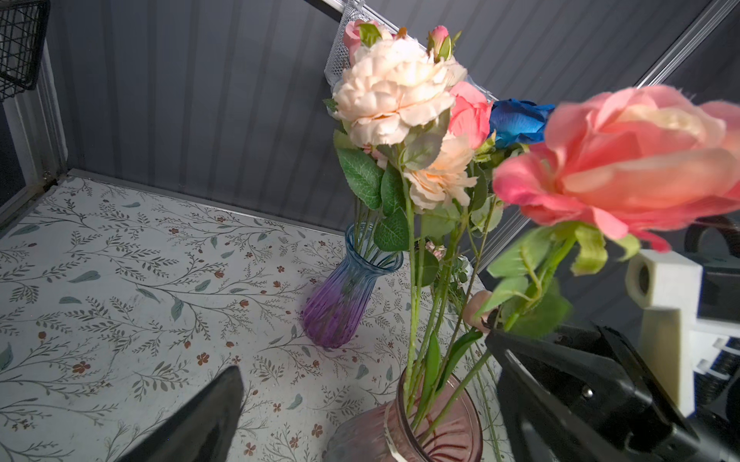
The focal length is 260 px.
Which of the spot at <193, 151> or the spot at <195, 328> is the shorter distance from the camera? spot at <195, 328>
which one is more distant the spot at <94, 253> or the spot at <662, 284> spot at <94, 253>
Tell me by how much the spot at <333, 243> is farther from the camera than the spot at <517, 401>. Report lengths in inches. 24.7
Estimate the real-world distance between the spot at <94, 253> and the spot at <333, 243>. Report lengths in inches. 17.8
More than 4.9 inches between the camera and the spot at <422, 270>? yep
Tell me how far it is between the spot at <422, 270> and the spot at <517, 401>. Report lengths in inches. 5.8
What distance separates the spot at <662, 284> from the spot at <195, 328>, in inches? 20.9
